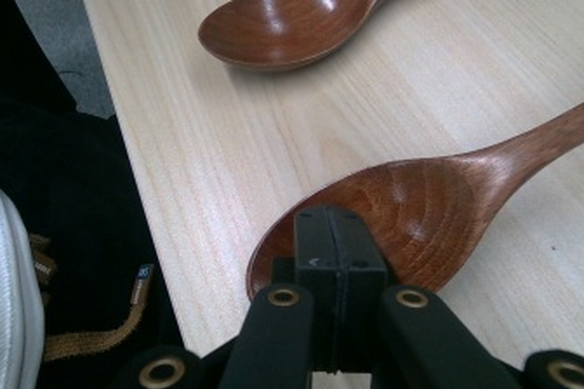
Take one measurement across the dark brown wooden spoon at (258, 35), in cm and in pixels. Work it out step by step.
Physical size ≈ 5.7 cm
Edge pixels: (199, 35), (351, 35)
Size in pixels = 351 − 199 = 152 px
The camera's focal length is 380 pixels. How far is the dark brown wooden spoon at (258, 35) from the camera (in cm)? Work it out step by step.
Depth = focal length × physical size / size in pixels = 380 × 5.7 / 152 = 14.2 cm
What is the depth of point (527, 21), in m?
0.140
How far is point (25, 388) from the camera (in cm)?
15.9
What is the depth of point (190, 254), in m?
0.125
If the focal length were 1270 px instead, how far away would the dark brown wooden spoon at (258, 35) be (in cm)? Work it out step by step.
Depth = focal length × physical size / size in pixels = 1270 × 5.7 / 152 = 47.6 cm
